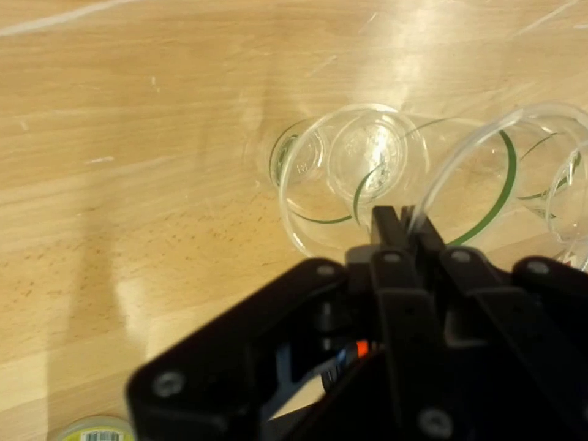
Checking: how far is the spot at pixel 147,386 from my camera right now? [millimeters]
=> 81 millimeters
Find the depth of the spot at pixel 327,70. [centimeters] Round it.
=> 33 centimeters
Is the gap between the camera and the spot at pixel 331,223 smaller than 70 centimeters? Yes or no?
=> yes
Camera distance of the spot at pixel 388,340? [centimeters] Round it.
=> 9 centimeters
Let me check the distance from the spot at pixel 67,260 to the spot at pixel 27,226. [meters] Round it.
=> 0.03 meters
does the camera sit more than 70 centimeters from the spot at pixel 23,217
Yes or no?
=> no
